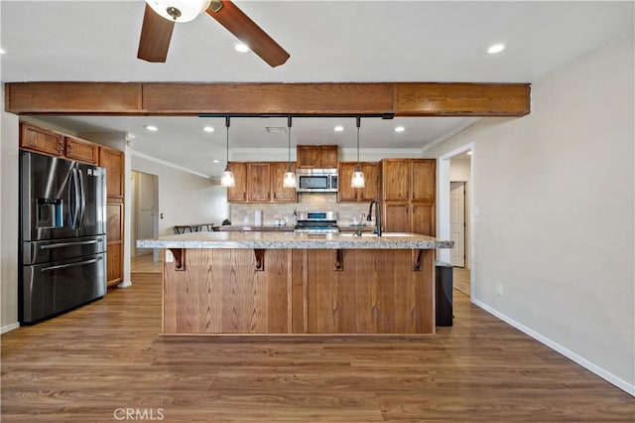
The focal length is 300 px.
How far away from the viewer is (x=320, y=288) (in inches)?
114

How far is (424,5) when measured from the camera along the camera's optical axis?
1844mm

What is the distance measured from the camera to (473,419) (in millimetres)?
1749

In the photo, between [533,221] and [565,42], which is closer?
[565,42]

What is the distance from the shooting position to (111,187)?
4.45 m

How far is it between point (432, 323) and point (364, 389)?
1.17 metres

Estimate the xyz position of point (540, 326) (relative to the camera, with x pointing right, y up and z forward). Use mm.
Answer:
(2089, -1075, 2811)

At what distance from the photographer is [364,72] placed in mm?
2740

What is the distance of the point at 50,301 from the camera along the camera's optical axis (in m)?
3.28

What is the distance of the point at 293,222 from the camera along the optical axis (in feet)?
19.2

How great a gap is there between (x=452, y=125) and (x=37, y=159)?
505 cm

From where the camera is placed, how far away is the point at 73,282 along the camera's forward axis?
358 cm

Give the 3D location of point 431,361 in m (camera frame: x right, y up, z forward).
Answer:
(0.90, -1.20, 2.39)

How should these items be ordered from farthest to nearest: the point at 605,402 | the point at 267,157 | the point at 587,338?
the point at 267,157
the point at 587,338
the point at 605,402

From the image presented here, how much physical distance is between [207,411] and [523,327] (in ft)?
9.86

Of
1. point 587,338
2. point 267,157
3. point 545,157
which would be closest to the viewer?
point 587,338

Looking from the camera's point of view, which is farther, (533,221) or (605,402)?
(533,221)

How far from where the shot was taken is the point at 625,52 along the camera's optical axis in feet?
6.85

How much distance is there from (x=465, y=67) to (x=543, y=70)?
0.70 metres

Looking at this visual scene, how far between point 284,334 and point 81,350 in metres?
1.74

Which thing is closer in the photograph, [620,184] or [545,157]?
[620,184]

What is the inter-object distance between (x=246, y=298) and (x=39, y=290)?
229 centimetres

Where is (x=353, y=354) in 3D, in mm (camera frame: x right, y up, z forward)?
(302, -1195, 2498)
